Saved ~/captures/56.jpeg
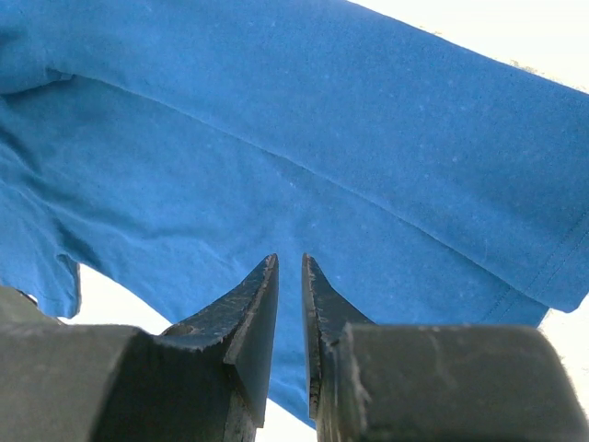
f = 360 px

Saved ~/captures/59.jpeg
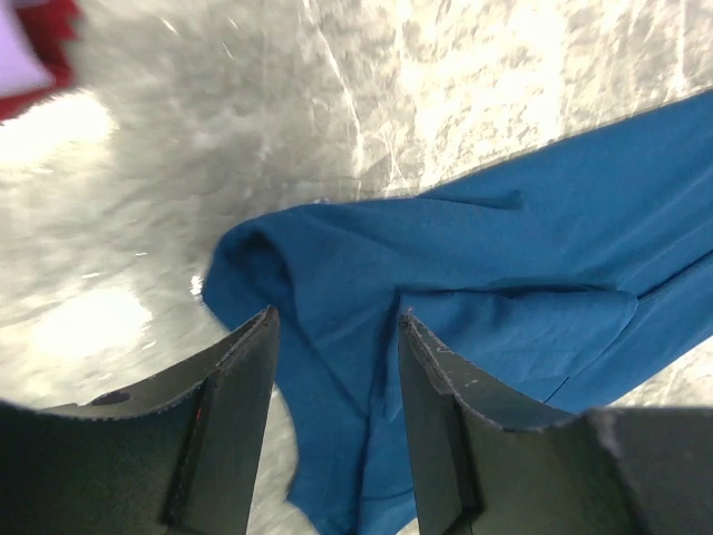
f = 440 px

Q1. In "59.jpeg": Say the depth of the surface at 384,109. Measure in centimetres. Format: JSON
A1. {"result_cm": 21}

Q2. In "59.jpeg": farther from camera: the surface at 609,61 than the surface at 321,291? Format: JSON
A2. {"result": true}

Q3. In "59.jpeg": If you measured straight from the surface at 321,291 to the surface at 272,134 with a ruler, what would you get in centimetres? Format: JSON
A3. {"result_cm": 8}

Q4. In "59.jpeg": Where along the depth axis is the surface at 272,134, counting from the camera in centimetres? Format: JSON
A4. {"result_cm": 19}

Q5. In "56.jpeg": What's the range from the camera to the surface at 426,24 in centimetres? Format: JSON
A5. {"result_cm": 19}

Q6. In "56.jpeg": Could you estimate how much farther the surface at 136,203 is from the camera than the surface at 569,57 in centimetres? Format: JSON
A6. {"result_cm": 16}

